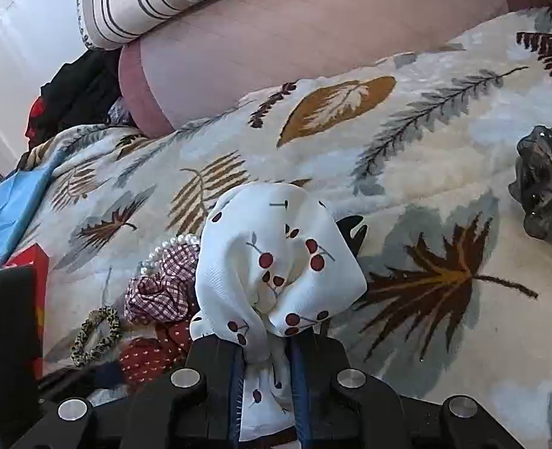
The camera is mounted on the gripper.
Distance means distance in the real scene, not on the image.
the spot at pixel (73, 54) ↔ the spot at pixel (429, 128) distance	0.983 meters.
camera-to-spot at pixel (54, 13) distance	0.763 meters.
the spot at pixel (73, 54) or the spot at pixel (543, 119) in front	The spot at pixel (543, 119).
3D dist the spot at pixel (54, 13) to the spot at pixel (129, 156)	0.613 meters.
